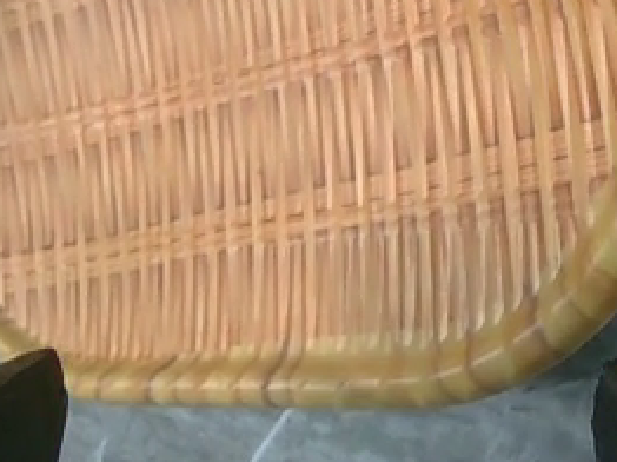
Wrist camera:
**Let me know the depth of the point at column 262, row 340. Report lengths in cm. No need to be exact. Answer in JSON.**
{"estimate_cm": 19}

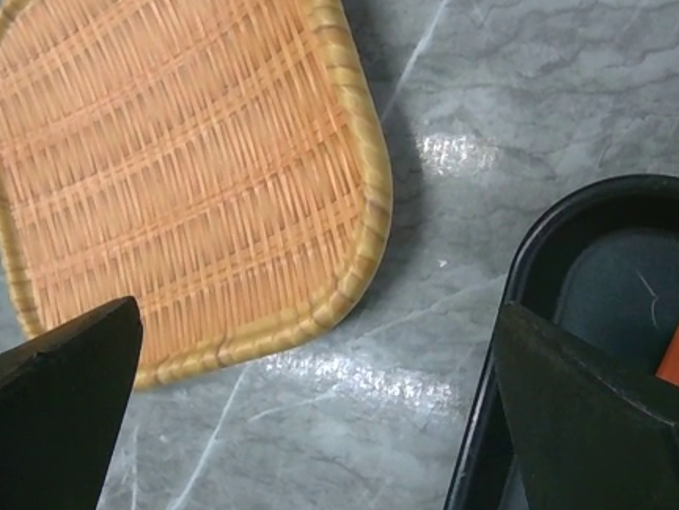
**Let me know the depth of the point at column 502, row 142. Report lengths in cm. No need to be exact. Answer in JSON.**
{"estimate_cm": 22}

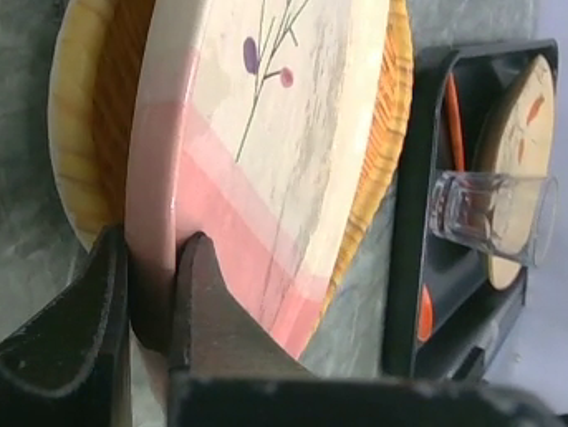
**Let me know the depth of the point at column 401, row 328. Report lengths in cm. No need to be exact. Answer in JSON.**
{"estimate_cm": 44}

